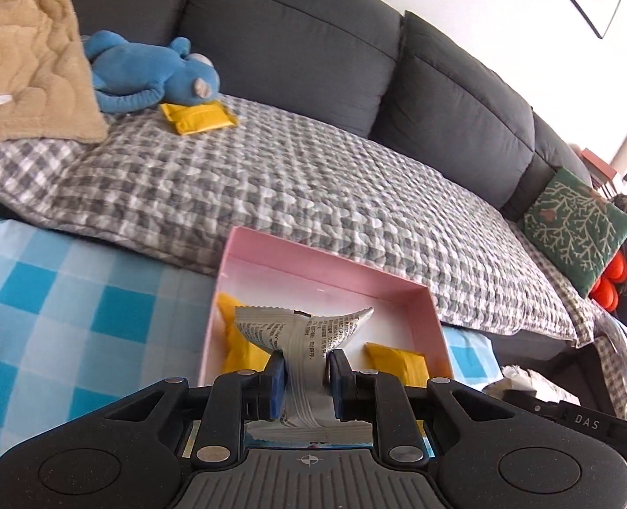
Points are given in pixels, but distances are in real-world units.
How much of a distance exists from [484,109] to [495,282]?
627 millimetres

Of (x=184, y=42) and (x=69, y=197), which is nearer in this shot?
(x=69, y=197)

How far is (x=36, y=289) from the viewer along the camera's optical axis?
232 millimetres

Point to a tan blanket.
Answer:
(15, 67)

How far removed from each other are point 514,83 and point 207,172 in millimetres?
1232

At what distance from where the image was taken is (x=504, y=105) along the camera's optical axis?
869mm

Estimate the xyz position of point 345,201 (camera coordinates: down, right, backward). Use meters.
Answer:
(-0.074, 0.044, -0.453)

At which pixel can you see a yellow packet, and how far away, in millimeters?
(198, 118), 475 millimeters

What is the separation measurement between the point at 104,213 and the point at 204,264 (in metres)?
0.129

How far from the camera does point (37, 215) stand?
0.273 m

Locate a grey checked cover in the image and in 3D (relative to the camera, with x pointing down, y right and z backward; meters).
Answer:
[266, 195], at (-0.073, -0.057, -0.400)

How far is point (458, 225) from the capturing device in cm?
60.6

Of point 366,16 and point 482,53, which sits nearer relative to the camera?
point 366,16

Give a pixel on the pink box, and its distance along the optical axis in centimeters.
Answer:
(324, 267), 37.3 centimeters

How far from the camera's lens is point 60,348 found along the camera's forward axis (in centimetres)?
21.0

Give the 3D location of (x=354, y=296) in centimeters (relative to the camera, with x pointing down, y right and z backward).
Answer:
(5.1, 5.0, -39.6)

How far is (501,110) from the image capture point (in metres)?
0.867

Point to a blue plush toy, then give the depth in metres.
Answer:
(152, 76), 0.475 metres

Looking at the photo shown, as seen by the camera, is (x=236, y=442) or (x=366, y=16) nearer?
(x=236, y=442)

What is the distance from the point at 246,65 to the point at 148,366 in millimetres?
680

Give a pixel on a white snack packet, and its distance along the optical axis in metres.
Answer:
(306,331), 0.140 metres

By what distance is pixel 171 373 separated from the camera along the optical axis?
24.9 cm

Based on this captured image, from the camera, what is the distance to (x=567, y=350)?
2.369ft
